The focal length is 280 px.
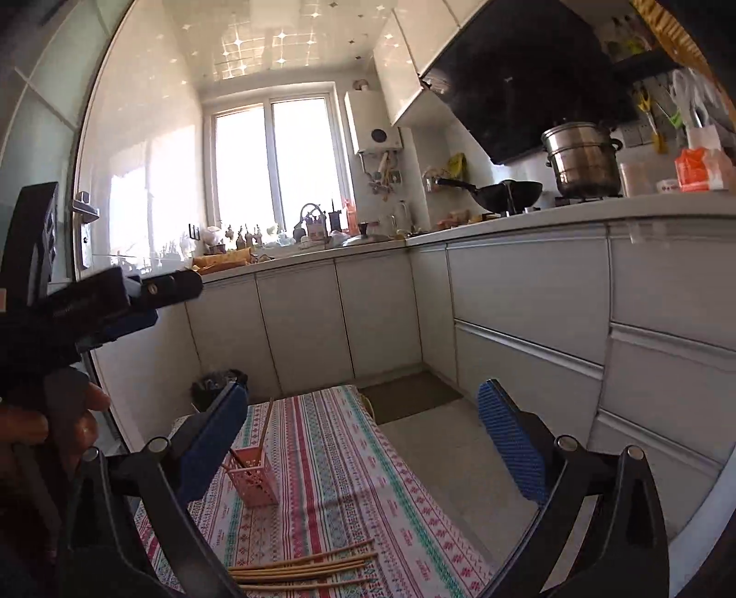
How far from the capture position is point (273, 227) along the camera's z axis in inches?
74.46

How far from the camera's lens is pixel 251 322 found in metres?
1.328

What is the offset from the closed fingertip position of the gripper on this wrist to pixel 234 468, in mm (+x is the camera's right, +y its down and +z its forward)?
(-239, 264, 292)

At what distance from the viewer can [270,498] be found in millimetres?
411

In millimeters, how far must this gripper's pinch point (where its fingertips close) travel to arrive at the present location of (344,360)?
1370

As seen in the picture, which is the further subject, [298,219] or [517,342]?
[298,219]

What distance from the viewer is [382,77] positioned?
1.484 meters

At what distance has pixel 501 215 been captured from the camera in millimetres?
1003

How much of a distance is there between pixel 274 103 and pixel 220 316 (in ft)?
5.835

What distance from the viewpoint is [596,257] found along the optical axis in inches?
17.95

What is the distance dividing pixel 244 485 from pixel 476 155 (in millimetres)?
1867

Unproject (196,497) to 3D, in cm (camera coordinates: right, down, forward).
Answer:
(-5.3, 6.1, 6.3)

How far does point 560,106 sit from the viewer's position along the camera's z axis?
27.27 inches

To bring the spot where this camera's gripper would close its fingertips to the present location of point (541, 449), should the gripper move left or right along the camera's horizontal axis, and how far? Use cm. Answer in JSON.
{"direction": "right", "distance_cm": 5.4}

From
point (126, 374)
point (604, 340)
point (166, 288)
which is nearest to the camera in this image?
point (166, 288)

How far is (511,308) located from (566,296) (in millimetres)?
233

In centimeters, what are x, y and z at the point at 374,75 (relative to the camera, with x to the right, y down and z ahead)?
(9.1, -189.2, 176.7)

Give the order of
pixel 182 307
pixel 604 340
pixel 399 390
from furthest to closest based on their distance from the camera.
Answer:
1. pixel 399 390
2. pixel 182 307
3. pixel 604 340

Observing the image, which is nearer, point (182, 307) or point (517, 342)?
point (517, 342)

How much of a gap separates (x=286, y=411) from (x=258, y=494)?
0.376 meters

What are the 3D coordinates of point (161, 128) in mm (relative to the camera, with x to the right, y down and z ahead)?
(-1012, -888, 937)

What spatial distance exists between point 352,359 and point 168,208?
1.254m

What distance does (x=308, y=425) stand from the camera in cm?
69.4

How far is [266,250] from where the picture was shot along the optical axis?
184.4 centimetres

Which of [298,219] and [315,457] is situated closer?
[315,457]

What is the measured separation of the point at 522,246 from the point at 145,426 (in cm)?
125.4

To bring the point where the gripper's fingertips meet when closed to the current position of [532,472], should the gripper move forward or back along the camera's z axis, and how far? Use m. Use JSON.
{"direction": "back", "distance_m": 0.063}
